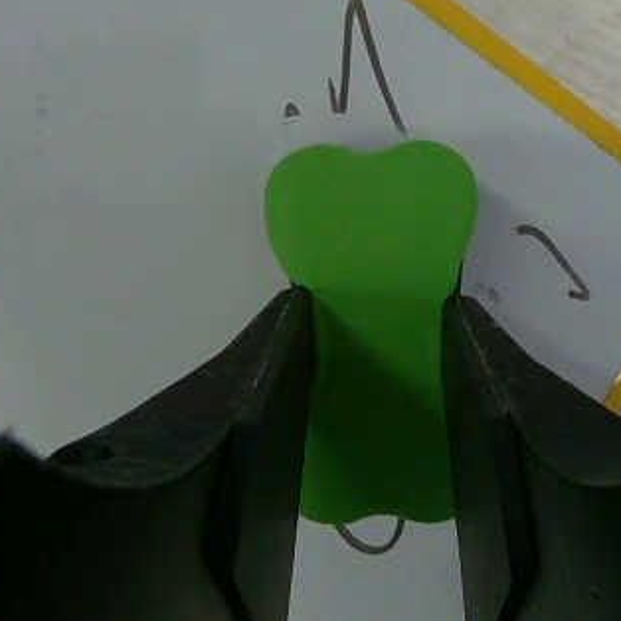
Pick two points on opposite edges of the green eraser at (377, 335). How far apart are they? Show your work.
Real size: about 6.7 cm
Edges: (369, 150), (385, 514)
Size in the image = sqrt((385 - 369)^2 + (514 - 150)^2) = 364 px
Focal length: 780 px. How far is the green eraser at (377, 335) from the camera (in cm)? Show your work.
Depth = focal length * real size / size in the image = 780 * 6.7 / 364 = 14.4 cm
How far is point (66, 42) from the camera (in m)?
0.147
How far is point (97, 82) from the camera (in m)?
0.150
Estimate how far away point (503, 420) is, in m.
0.083
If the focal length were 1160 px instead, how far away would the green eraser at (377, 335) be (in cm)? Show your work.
Depth = focal length * real size / size in the image = 1160 * 6.7 / 364 = 21.4 cm
